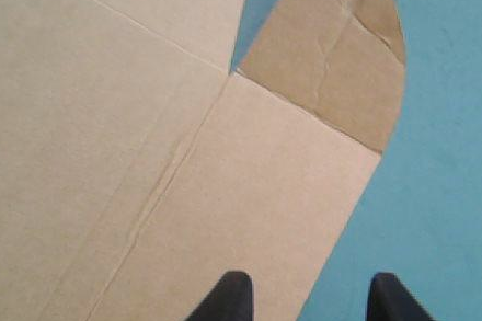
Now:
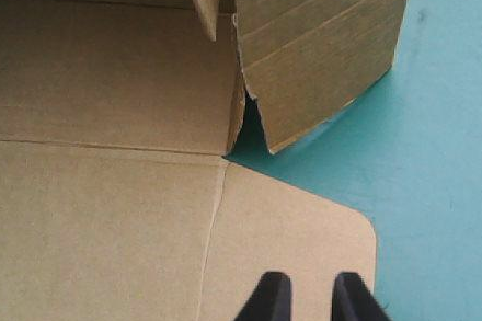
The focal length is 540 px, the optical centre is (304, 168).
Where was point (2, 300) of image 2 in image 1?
out of view
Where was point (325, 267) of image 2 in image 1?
[228, 237]
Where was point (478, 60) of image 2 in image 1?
[428, 61]
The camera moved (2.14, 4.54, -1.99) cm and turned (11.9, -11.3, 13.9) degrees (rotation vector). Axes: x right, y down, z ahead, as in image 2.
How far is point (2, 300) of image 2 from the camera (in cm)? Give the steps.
Match in image 1: out of view, so can't triangulate
Depth by eye: about 28.1 cm
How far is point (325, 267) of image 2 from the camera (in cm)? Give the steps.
Match in image 1: (228, 237)
Lens distortion: small
Without the rotation = (228, 237) rotated by (-11.9, 11.3, -13.9) degrees = (367, 359)
Parallax in y = 359 - 267 = 92 px
Pixels from centre = 359 - 168 = 191 px
Depth = (focal length * move down - pixels from centre * move ahead) / parallax = (540 * 4.54 - 191 * (-1.99)) / 92 = (2451.6 - (-380.09)) / 92 = 2831.69 / 92 = 30.8 cm
